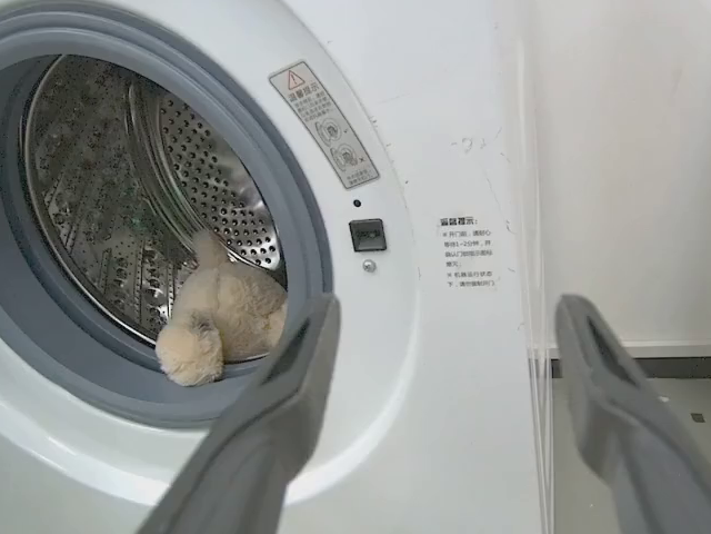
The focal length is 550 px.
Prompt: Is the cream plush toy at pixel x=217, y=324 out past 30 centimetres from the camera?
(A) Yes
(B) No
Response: A

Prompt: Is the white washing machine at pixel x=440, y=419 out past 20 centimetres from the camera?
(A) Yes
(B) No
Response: A

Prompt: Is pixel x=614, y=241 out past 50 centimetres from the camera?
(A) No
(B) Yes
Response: B

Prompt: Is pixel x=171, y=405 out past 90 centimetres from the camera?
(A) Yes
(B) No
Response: B

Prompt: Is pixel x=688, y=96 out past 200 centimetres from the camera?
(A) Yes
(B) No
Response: B

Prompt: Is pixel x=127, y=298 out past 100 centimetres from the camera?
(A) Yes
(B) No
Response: B

